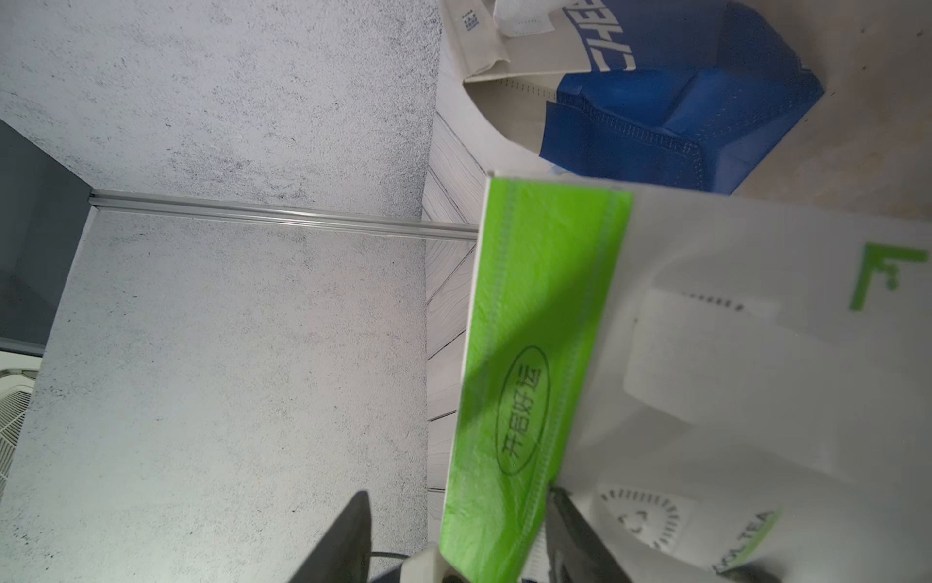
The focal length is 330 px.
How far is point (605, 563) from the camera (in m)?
0.066
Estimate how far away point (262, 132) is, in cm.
54.3
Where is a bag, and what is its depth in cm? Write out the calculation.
Location: (661, 92)
Endpoints: (470, 96), (820, 96)
Size in the image = 820 - 470 = 350 px
Physical size ~ 24.2 cm
Depth = focal length * physical size / size in the image = 330 * 24.2 / 350 = 22.8 cm
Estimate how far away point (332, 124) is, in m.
0.529
